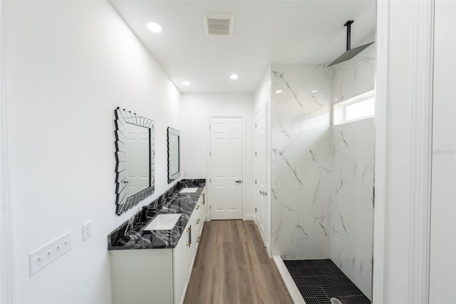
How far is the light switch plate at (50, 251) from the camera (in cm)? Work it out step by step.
Edge pixels: (28, 265), (71, 237)
Actual span ≈ 26.3 cm
Apparent span = √((71 − 28)² + (265 − 237)²) = 51 px
Focal length ≈ 180 px
Depth = focal length × actual span / apparent span = 180 × 26.3 / 51 = 92.8 cm
